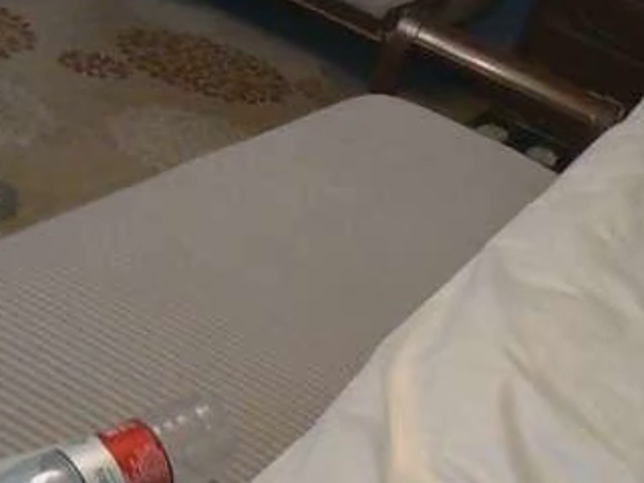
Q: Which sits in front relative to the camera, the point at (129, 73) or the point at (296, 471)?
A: point at (296, 471)
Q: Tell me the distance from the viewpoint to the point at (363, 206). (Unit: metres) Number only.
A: 1.113
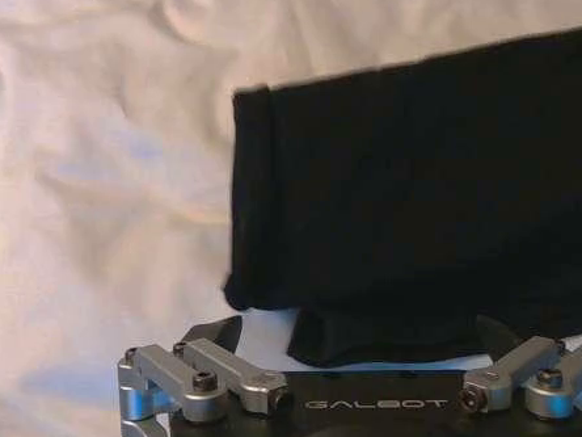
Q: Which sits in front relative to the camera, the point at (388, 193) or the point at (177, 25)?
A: point at (388, 193)
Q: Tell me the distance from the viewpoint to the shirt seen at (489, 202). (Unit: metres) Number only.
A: 0.283
